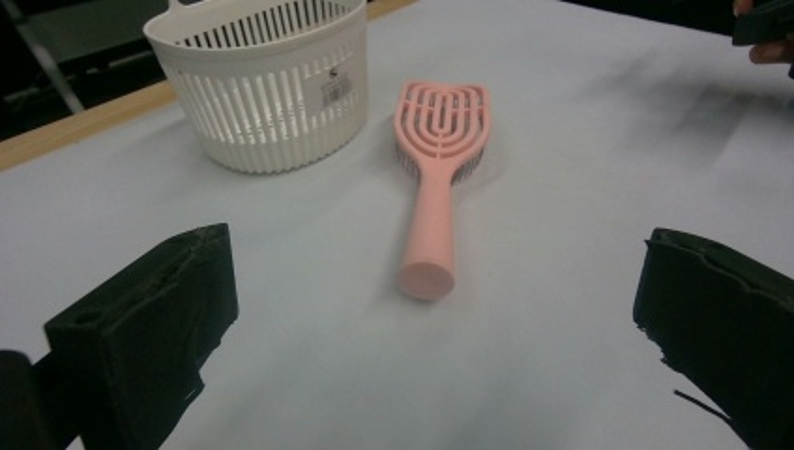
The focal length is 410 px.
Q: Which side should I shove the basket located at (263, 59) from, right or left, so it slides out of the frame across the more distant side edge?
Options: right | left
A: left
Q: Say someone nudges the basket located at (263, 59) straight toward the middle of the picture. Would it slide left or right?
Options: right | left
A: right
